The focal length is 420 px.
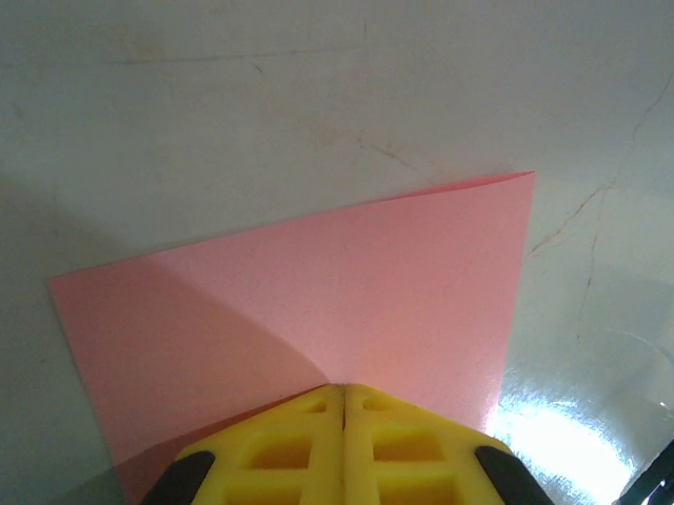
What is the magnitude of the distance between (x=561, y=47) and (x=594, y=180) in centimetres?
4.6

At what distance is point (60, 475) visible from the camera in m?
0.064

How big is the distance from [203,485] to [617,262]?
159 mm

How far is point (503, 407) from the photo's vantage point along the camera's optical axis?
0.140 metres

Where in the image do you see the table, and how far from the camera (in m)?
[263,95], 0.063 m

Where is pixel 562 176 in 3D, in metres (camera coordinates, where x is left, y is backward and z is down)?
(-0.063, -0.115, -0.021)

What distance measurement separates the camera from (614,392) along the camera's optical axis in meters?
0.201

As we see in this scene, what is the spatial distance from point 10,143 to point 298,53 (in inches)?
1.58

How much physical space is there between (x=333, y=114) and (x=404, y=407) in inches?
2.18

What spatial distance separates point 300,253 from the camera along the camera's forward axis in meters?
0.075

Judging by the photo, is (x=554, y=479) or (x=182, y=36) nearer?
(x=182, y=36)

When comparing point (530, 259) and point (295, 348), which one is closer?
point (295, 348)

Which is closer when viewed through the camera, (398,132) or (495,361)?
(398,132)

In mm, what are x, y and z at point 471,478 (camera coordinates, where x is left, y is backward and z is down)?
(-19, -57, 32)

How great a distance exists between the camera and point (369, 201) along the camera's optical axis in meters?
0.080

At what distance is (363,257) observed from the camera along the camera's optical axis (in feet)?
0.275

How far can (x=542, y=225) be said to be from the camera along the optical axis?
0.384 ft

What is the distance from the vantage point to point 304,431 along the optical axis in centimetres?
7.2
